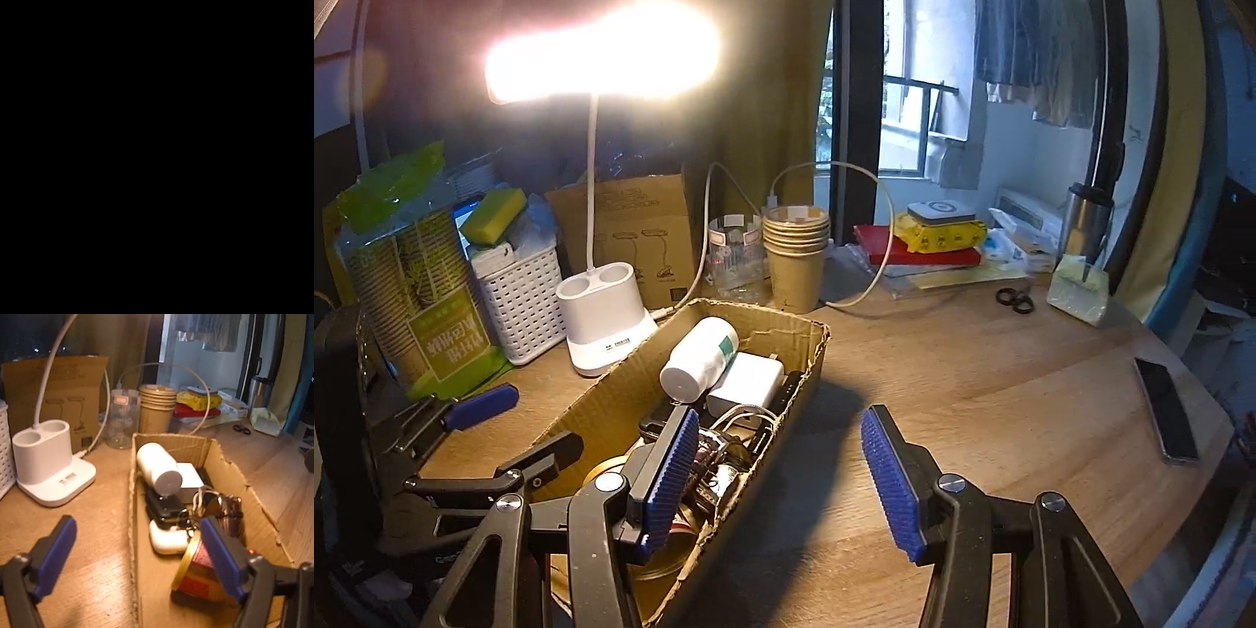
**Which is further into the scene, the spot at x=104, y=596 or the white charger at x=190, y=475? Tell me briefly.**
My answer is the white charger at x=190, y=475.

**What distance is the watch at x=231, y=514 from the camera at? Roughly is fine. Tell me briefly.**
Estimated at 171 millimeters.

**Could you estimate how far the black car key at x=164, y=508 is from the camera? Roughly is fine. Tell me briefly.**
Looks like 204 millimeters.

